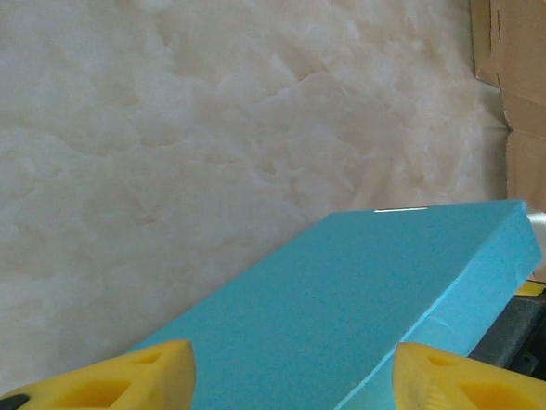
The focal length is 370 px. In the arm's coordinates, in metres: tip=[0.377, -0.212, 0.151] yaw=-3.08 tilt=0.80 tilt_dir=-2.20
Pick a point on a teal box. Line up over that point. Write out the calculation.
Teal box: pixel (295, 339)
Going straight down, the gripper lands at: (162, 313)
Offset right in the picture ≈ 0.024 m
Offset up in the picture ≈ -0.002 m
Picture right, in the arm's axes = (cos(yaw), sin(yaw)) = (cos(-3.08), sin(-3.08)) = (-0.998, -0.062)
Picture up, in the arm's axes = (-sin(yaw), cos(yaw)) = (0.062, -0.998)
Move = offset right × picture right + offset up × picture up = 0.024 × (-0.998, -0.062) + (-0.002) × (0.062, -0.998) = (-0.024, 0.001) m
Goal = tip + move = (0.377, -0.212) + (-0.024, 0.001) = (0.353, -0.211) m
Distance to move = √((-0.024)² + 0.001²) = 0.024 m
Lined up before the move (within 0.02 m)? 0.024 ≥ 0.02, so no
